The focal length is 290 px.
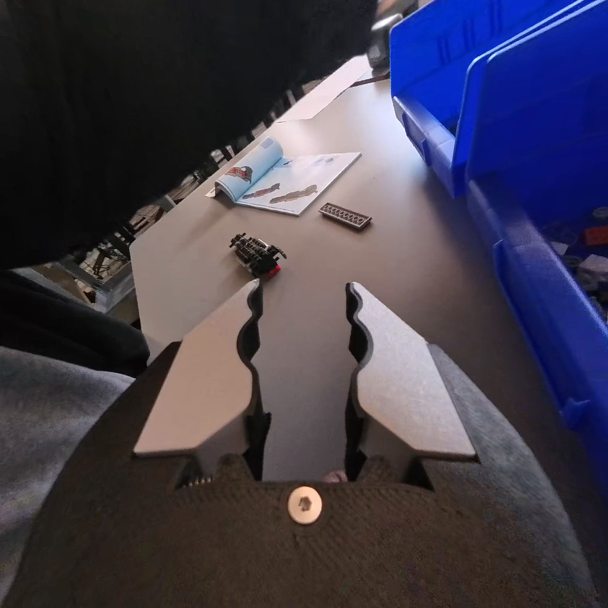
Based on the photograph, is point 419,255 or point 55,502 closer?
point 55,502

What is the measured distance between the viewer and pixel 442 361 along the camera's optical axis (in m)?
0.087

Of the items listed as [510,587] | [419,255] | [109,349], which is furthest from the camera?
[109,349]

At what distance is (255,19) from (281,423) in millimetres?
213

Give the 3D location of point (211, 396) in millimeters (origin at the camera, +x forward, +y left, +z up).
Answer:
(74, 24, -24)

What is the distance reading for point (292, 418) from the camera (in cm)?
18.7

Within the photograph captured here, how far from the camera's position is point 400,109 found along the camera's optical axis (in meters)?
0.293

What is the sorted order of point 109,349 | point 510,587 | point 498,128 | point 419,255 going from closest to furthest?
point 510,587 < point 498,128 < point 419,255 < point 109,349

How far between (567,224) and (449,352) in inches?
4.27

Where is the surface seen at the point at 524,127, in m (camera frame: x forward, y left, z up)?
(0.150, -0.115, 0.091)

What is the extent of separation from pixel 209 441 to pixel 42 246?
0.190 meters

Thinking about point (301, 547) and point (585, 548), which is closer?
point (301, 547)

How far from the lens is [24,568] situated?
0.045 meters

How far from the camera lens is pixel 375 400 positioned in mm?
74

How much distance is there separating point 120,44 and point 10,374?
198mm

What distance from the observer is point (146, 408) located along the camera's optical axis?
0.071 m

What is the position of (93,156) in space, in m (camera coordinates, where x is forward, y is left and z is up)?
(0.152, 0.110, 0.076)

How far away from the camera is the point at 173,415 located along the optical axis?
6.9 centimetres

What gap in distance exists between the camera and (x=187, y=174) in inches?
7.29

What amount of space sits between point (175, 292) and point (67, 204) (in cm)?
24.4

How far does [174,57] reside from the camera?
133 millimetres

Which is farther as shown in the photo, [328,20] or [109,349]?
[109,349]

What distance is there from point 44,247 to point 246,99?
150 millimetres
